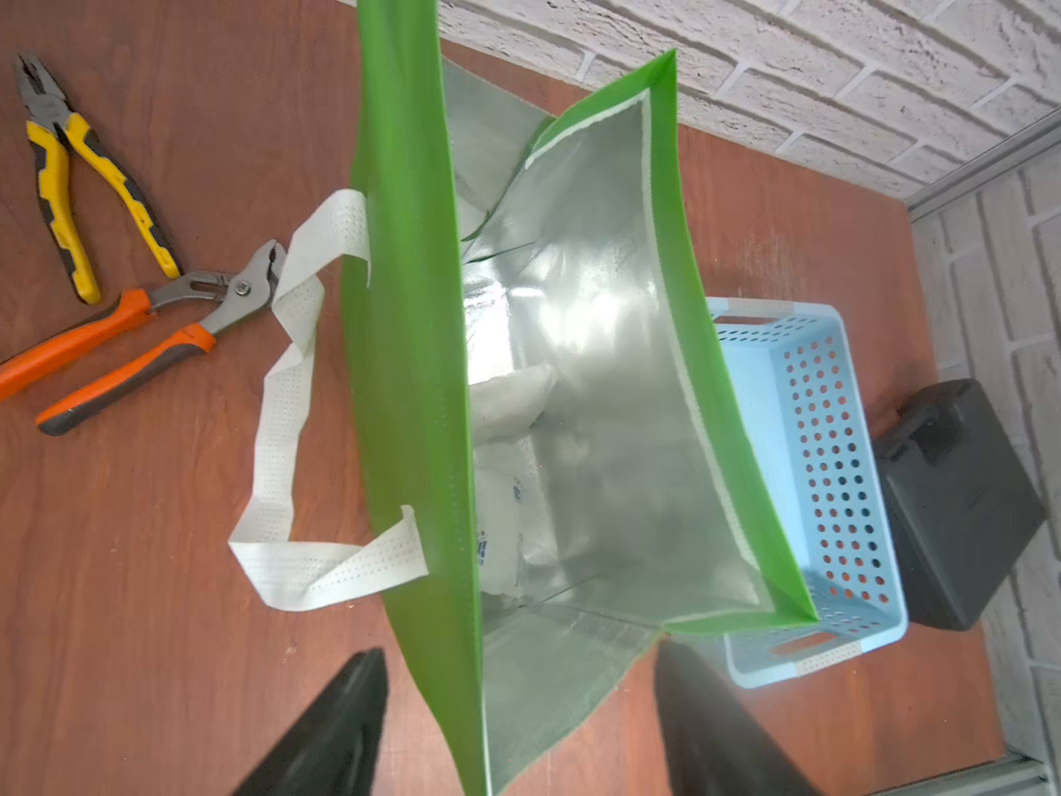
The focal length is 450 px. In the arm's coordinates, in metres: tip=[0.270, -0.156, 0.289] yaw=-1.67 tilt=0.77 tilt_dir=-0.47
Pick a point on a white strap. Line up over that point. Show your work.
White strap: at (302, 576)
Spot straight below the gripper: (404, 564)
Error right in the picture ≈ -0.055 m
Error up in the picture ≈ 0.010 m (as if seen from straight overhead; perspective puts the point's pixel below the landing spot)
Picture right, in the arm's axes = (cos(yaw), sin(yaw)) = (cos(-1.67), sin(-1.67)) = (-0.099, -0.995)
Picture up, in the arm's axes = (-sin(yaw), cos(yaw)) = (0.995, -0.099)
Move = error right · picture right + error up · picture up = -0.055 · (-0.099, -0.995) + 0.010 · (0.995, -0.099) = (0.015, 0.054) m
Goal = tip + move = (0.270, -0.156) + (0.015, 0.054) = (0.285, -0.102) m
Distance to move = √(0.015² + 0.054²) = 0.056 m
Already lined up (within 0.02 m)? 0.056 ≥ 0.02, so no
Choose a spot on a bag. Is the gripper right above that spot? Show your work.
Bag: at (545, 540)
Spot straight below the gripper: (404, 564)
Error right in the picture ≈ 0.116 m
Error up in the picture ≈ 0.017 m
Picture right, in the arm's axes = (cos(yaw), sin(yaw)) = (cos(-1.67), sin(-1.67)) = (-0.099, -0.995)
Picture up, in the arm's axes = (-sin(yaw), cos(yaw)) = (0.995, -0.099)
Move = error right · picture right + error up · picture up = 0.116 · (-0.099, -0.995) + 0.017 · (0.995, -0.099) = (0.005, -0.117) m
Goal = tip + move = (0.270, -0.156) + (0.005, -0.117) = (0.275, -0.273) m
Distance to move = √(0.005² + (-0.117)²) = 0.117 m
Lined up (within 0.02 m)? 0.117 ≥ 0.02, so no
